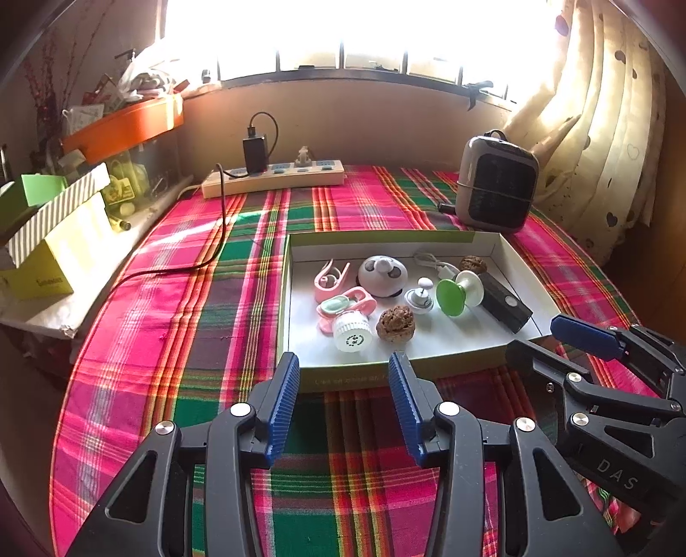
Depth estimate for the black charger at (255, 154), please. 0.389 meters
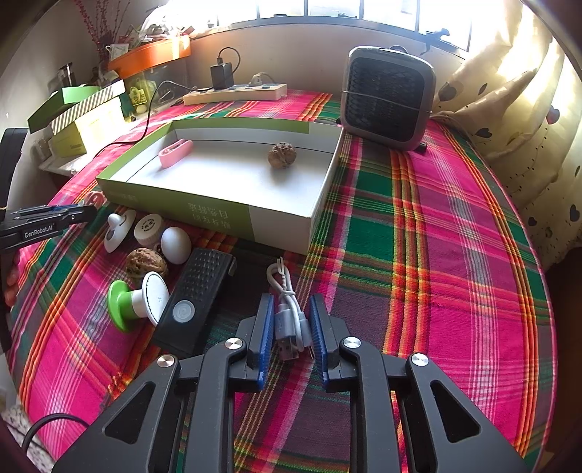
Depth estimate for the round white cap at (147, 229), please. 0.144 meters
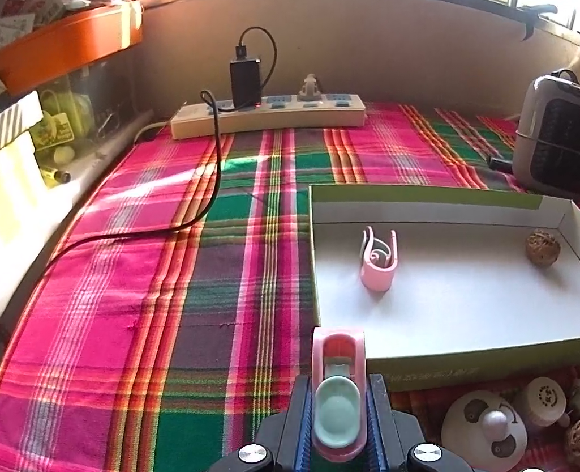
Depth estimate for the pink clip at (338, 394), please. 0.097 meters
